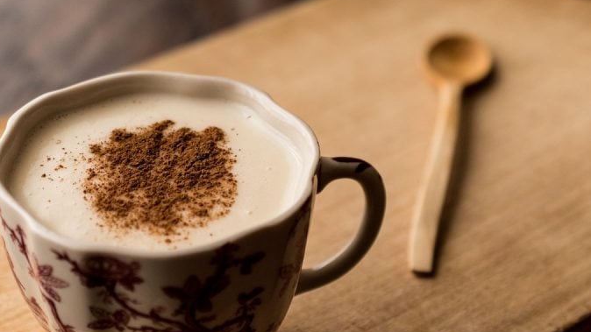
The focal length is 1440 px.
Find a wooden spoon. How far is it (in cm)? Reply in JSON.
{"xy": [451, 84], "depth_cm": 55.1}
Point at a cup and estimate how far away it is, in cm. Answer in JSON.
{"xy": [171, 289], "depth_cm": 36.3}
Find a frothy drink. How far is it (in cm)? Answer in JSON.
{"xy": [156, 171], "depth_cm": 39.4}
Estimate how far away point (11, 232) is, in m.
0.37
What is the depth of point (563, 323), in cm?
44.3
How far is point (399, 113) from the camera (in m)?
0.54
